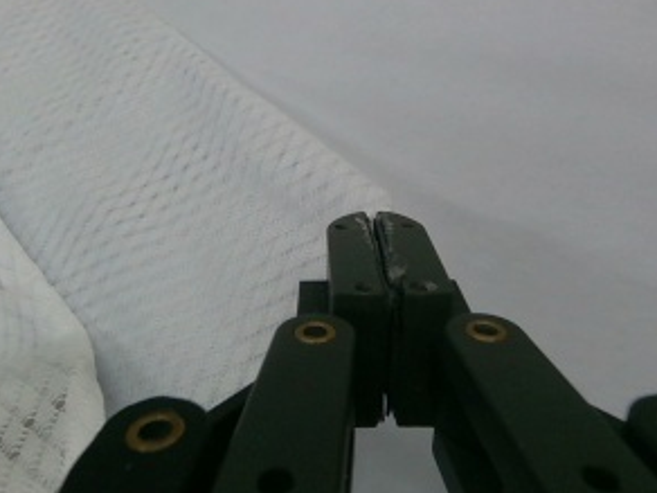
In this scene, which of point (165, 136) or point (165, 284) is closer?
point (165, 284)

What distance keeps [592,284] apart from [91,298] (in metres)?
0.141

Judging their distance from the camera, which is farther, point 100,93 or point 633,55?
point 100,93

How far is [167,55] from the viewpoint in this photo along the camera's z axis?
18.4cm

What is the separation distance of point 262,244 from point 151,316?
36 mm

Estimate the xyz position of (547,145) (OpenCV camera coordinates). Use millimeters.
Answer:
(66, -30, 144)

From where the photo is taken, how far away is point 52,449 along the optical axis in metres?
0.113

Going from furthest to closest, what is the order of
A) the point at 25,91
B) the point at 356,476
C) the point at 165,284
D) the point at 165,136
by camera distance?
the point at 25,91 > the point at 165,136 > the point at 165,284 > the point at 356,476

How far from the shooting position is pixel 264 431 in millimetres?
55

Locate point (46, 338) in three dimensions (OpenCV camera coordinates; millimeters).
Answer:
(-80, 26, 140)

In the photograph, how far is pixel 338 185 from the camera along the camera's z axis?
0.134 metres

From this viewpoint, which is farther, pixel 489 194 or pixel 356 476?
pixel 489 194

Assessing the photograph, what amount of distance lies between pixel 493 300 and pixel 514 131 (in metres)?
0.055

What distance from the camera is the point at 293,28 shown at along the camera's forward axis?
18.8 centimetres

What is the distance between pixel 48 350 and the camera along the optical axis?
137 millimetres

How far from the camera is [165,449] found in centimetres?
5.5

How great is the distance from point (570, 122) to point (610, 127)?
0.011 m

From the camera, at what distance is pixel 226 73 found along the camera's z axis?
17.6 cm

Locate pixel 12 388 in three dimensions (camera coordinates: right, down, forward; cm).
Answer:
(-8.1, 3.7, 12.8)

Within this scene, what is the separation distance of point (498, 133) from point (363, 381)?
0.102 meters

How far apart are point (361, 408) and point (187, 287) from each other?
0.076m

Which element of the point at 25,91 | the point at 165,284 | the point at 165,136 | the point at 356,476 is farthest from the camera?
the point at 25,91

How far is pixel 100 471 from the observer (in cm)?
5.2
